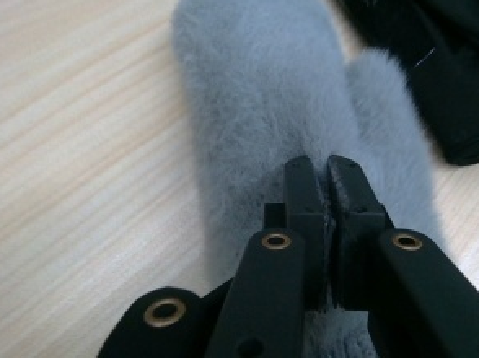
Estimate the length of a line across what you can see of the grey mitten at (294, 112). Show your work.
Real size ≈ 9.5 cm
Edges: (195, 128), (406, 96)
Apparent size = sqrt((406 - 195)^2 + (128 - 96)^2) = 213 px
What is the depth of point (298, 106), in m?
0.13
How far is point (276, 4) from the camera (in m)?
0.17
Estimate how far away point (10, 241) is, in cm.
13.4
